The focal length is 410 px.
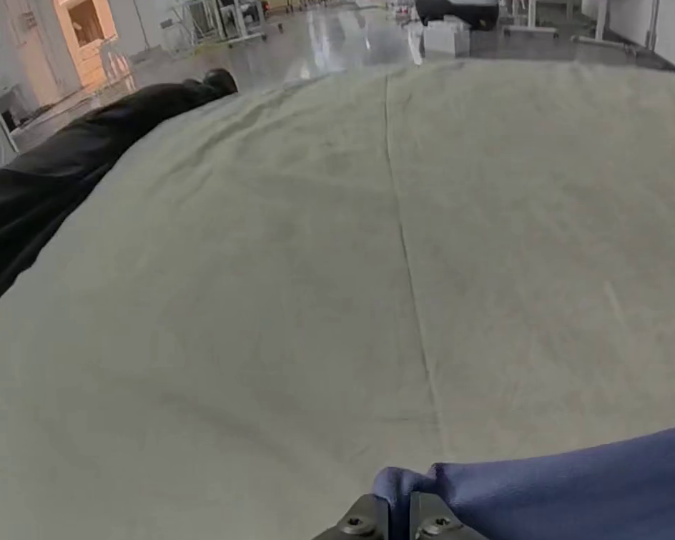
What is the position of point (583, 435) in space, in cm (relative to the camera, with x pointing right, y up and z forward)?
(10.7, -7.1, 14.6)

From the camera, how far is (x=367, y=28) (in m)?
3.697

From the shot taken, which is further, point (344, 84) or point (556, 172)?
point (344, 84)

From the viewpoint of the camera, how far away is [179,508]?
0.161 m

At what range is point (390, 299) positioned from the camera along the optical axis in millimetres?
232

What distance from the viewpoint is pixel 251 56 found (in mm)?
3710

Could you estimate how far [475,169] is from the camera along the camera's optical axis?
325mm

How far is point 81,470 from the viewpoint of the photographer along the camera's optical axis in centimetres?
18.5

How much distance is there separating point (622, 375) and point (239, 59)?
4345 millimetres

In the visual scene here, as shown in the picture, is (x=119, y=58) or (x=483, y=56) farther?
(x=119, y=58)

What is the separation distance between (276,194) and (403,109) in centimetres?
20.4

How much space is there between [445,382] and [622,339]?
0.101 meters

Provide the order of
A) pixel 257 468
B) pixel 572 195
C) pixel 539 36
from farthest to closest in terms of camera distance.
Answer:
1. pixel 539 36
2. pixel 572 195
3. pixel 257 468

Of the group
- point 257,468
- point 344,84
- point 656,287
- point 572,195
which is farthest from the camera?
point 344,84

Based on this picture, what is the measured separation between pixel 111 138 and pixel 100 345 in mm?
467

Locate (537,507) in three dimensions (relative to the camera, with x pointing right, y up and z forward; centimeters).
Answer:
(6.6, -8.0, 11.0)

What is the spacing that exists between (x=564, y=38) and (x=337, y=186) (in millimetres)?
3629

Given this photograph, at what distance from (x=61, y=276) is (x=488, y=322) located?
38.0 centimetres

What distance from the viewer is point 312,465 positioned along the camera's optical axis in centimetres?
16.6

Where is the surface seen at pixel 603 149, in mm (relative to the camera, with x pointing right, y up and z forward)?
(248, 124, 325)

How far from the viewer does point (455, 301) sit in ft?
0.721

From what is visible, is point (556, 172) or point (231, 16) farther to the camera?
point (231, 16)

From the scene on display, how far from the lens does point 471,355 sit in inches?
7.54
